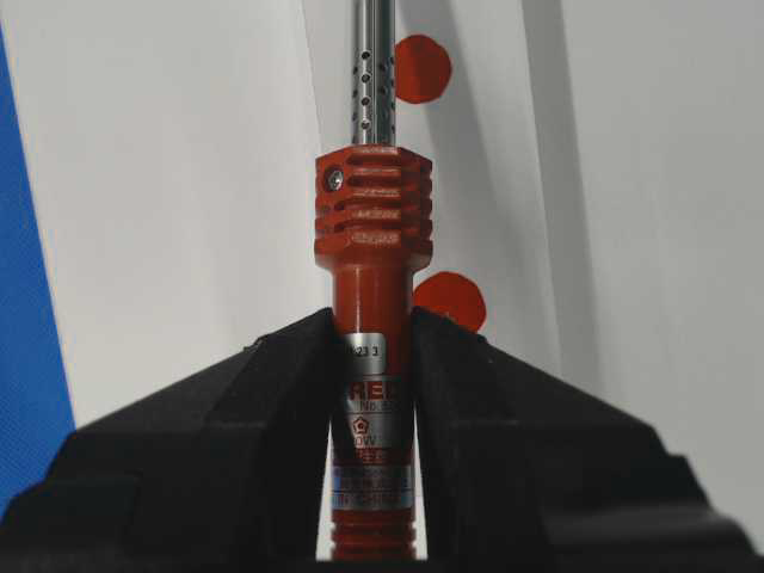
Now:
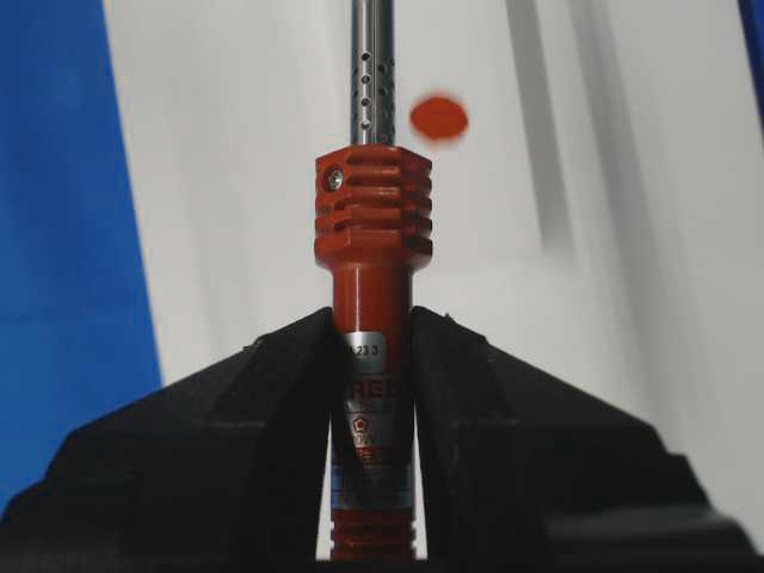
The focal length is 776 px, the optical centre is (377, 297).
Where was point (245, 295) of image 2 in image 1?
hidden
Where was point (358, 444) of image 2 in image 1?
moved
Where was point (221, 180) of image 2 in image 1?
[174, 345]
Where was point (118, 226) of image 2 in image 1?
[52, 392]
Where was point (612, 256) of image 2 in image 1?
hidden
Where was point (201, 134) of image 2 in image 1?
[147, 286]
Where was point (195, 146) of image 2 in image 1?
[140, 301]
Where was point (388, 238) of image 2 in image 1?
moved
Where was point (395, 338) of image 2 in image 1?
moved
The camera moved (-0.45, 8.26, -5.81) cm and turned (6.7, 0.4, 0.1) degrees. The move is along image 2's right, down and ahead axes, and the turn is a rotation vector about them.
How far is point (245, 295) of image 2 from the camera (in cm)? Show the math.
In image 1: hidden, so can't triangulate
Estimated depth ≈ 27.9 cm
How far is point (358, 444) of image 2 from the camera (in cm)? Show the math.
In image 1: it moved, so can't triangulate
Estimated depth ≈ 14.5 cm
